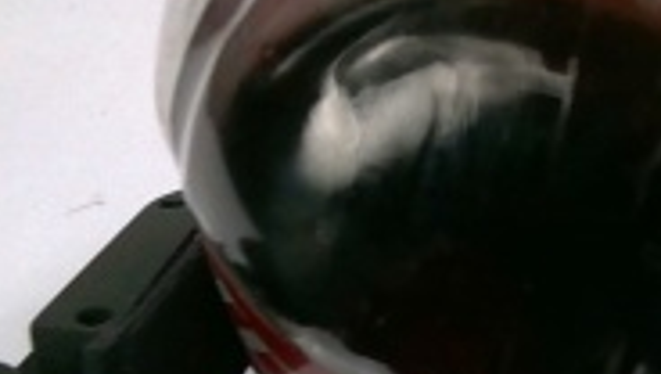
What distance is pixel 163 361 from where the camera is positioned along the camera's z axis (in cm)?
7.8

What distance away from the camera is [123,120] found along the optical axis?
0.195m

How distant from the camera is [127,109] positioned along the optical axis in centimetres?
19.7

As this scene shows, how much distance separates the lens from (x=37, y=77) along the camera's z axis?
0.670 ft

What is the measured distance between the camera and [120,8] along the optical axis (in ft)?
0.710

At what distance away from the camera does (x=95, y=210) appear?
0.592ft

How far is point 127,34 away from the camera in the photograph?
21.1cm

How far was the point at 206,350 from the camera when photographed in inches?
3.48
